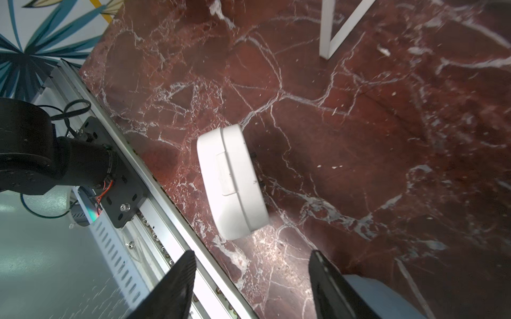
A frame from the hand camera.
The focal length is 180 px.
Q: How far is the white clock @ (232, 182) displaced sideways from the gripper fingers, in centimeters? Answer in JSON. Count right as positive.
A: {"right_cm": -1.5}
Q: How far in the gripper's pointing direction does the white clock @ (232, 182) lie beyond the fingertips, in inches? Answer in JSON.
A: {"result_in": 1.8}
